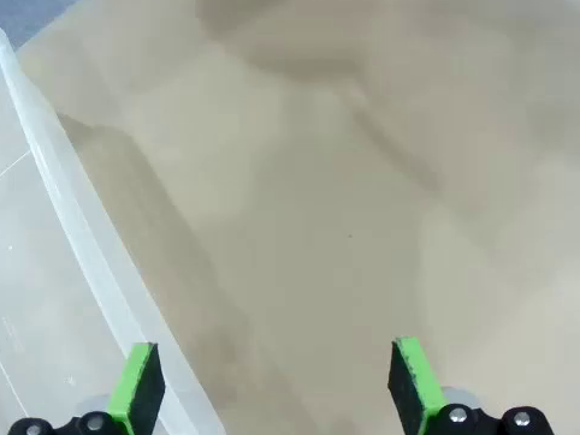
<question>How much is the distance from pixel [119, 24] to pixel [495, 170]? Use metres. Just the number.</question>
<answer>0.302</answer>
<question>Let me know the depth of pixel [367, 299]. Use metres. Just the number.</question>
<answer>0.255</answer>
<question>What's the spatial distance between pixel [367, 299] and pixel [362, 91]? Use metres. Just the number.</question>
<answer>0.135</answer>
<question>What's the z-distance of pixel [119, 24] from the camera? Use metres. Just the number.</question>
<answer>0.308</answer>
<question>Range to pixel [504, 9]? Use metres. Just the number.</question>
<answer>0.283</answer>
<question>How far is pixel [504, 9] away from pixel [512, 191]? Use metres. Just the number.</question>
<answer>0.149</answer>
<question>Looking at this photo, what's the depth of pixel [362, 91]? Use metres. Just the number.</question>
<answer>0.279</answer>
